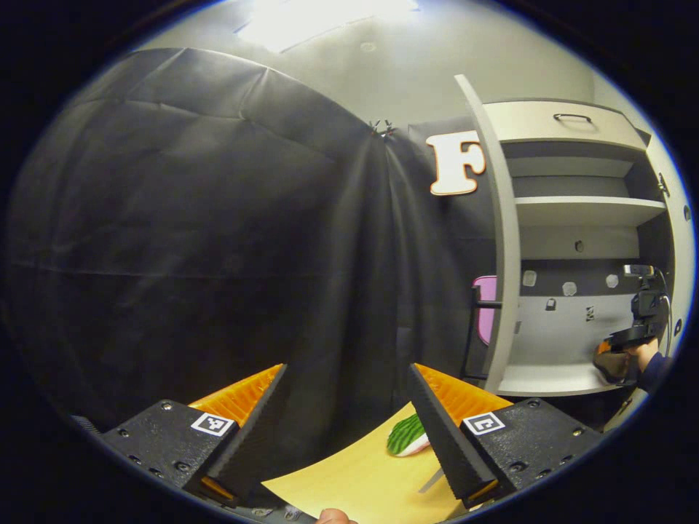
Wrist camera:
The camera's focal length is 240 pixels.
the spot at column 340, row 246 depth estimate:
66 cm
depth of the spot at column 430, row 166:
84 cm
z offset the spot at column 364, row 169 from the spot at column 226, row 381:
44 cm
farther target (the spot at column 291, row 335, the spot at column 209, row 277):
the spot at column 291, row 335
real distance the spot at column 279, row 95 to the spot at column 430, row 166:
65 cm
